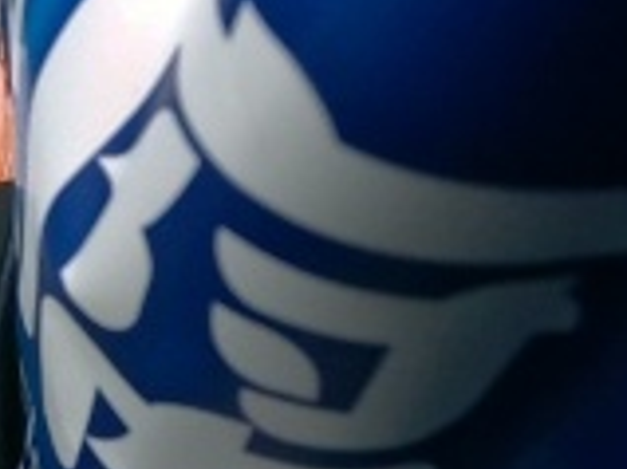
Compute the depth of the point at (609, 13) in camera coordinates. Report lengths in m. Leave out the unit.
0.043

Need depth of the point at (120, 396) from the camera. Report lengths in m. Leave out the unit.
0.061

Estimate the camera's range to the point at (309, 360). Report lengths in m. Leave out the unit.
0.055

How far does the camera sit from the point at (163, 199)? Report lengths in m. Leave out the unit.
0.053

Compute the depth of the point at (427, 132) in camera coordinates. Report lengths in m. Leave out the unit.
0.046

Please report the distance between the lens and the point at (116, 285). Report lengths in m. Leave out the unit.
0.057

